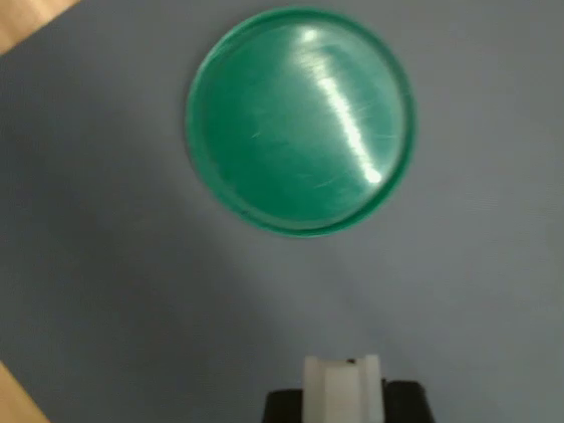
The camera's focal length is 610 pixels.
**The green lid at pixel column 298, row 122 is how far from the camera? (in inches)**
The depth is 9.5 inches.

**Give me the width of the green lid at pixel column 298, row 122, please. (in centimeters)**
9.0 centimeters or so.

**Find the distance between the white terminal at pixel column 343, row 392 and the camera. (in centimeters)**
About 10.6 centimeters.

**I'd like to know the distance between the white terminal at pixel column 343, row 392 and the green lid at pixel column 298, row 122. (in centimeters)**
Roughly 15.0 centimeters.

